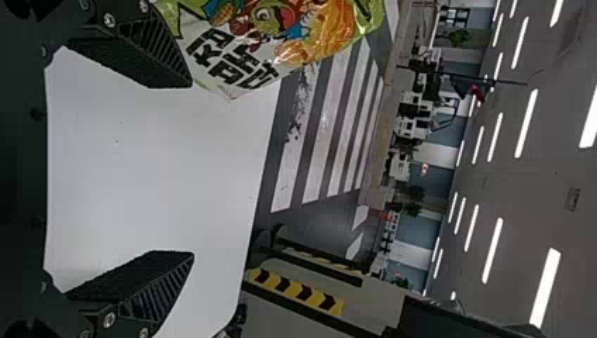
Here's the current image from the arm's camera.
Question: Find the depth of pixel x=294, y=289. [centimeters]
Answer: Approximately 237.4 centimeters.

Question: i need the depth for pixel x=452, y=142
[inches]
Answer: It's roughly 546.9 inches from the lens.

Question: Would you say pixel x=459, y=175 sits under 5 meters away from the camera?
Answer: no

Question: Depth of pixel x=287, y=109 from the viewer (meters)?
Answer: The depth is 2.486 meters.

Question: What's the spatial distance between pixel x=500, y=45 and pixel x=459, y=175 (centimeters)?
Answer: I'd say 478.7 centimeters.

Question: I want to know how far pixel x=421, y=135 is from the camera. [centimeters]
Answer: Somewhere near 940.5 centimeters.

